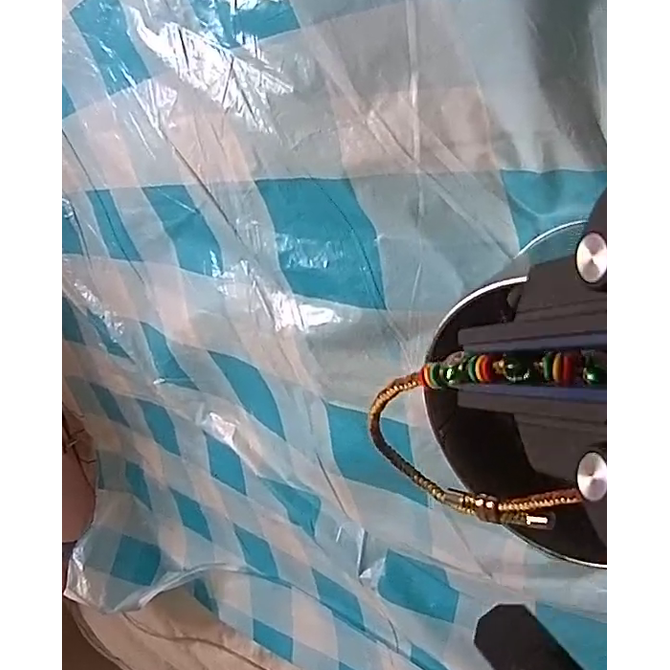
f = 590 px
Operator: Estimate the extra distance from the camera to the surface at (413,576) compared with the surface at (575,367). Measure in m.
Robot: 0.228
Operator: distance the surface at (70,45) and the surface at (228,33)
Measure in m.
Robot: 0.149
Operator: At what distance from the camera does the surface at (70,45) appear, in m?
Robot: 0.284
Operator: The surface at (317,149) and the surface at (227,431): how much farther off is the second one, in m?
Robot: 0.232
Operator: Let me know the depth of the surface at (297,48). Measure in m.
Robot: 0.185
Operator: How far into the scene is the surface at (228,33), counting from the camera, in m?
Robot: 0.199
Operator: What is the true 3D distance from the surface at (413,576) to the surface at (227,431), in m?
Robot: 0.183
